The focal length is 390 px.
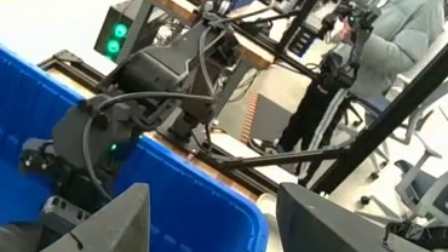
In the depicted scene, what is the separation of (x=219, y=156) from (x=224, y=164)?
2.2 cm

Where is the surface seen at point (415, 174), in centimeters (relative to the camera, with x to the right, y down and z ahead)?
(130.8, 34.0, 281.4)

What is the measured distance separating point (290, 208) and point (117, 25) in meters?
2.352

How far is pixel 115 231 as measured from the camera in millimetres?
73

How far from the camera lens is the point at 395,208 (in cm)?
305.3

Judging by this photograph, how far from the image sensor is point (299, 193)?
0.098 m

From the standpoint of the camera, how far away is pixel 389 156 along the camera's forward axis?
337.5cm

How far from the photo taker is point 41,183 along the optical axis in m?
0.652

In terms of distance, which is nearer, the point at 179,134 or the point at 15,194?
the point at 15,194

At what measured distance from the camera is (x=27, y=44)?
242.8 centimetres

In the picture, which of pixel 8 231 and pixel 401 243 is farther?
pixel 8 231

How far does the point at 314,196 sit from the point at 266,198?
2.999 ft

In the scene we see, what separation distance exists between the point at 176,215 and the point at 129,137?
265 mm

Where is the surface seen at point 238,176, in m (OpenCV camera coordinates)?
(0.036, 0.129, 1.007)

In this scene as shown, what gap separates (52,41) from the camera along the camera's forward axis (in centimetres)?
260.0

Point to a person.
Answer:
(401, 11)

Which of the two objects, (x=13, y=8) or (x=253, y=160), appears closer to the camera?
(x=253, y=160)

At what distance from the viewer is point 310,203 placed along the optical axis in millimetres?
92
